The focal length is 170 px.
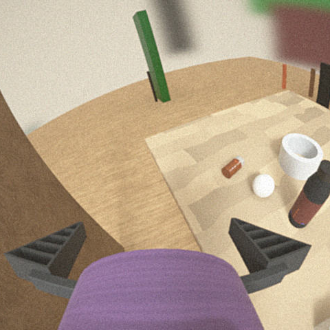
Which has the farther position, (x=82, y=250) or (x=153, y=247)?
(x=153, y=247)

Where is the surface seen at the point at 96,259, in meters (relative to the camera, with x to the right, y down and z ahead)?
(-0.247, 0.347, 0.508)

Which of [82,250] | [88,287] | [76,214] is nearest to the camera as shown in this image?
[88,287]

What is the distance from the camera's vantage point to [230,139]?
1.393 feet

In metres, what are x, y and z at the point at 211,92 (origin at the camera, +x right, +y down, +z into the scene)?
(0.711, -1.092, 2.328)

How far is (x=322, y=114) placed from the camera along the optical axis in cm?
41.3

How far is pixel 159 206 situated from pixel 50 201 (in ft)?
2.437

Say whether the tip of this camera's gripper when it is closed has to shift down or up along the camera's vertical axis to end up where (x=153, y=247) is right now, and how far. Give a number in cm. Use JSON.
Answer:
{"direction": "down", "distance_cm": 41.2}

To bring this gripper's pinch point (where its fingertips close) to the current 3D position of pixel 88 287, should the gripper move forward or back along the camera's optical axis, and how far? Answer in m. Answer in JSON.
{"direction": "back", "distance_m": 0.074}

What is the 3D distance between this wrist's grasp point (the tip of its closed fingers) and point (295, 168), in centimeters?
31.7

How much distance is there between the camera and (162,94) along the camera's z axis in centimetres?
229.3

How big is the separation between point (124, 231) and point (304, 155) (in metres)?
0.988

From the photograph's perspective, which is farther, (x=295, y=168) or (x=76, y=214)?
(x=76, y=214)

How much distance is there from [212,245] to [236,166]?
6.42 inches

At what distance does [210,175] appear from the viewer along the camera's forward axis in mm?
350

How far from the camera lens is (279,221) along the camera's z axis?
0.766 feet

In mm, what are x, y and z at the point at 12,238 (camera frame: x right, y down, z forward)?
(-293, 144, 209)

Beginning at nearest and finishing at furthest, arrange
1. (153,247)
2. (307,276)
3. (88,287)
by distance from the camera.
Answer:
(88,287) < (307,276) < (153,247)

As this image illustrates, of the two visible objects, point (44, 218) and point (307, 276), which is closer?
point (307, 276)

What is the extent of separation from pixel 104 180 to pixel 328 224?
1.438m

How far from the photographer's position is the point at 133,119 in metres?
2.155

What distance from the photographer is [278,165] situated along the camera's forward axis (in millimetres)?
320

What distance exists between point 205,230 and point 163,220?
75.8 cm

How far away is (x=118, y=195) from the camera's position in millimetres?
1213

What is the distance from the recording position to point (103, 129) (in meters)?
2.179

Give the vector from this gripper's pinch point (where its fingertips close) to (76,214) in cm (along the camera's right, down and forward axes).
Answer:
(-31.5, 13.4, 42.7)

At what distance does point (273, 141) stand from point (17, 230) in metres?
0.636
